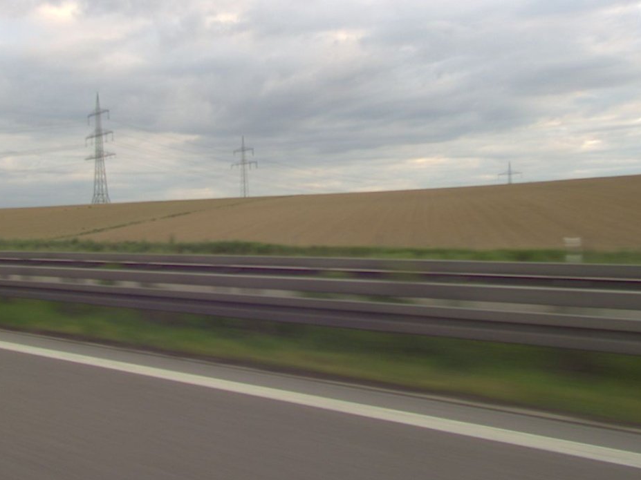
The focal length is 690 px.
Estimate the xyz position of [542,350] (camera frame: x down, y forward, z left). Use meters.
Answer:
(1.09, 7.43, -2.20)

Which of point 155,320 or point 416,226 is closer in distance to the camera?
point 155,320

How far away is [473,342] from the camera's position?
7.82 meters

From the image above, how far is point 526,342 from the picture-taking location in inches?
278

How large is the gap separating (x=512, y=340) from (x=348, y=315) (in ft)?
5.89

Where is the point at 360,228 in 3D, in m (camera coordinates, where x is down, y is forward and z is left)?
(-1.06, 67.20, -3.57)

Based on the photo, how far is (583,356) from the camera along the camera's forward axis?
7.03m

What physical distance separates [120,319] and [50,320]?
1241 millimetres

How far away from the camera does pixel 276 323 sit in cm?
890

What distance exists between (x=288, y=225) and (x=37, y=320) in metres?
68.3

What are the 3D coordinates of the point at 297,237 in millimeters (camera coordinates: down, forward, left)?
(-248, 62297, 2192)

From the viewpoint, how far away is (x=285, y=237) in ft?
207

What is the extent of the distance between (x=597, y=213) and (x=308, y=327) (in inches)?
2321

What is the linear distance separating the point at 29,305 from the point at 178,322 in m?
3.80

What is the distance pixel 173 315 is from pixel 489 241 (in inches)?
1606

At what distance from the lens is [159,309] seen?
31.5 feet

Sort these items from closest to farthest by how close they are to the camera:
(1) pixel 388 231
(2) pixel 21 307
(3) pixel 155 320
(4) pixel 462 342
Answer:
(4) pixel 462 342 < (3) pixel 155 320 < (2) pixel 21 307 < (1) pixel 388 231

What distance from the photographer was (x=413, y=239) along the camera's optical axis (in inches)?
2129

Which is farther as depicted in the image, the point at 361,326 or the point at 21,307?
the point at 21,307

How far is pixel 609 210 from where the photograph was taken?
64554 millimetres

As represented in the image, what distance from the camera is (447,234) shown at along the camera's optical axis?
182 feet

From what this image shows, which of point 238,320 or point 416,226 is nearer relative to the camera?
point 238,320

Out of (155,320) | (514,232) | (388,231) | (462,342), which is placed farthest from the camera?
(388,231)
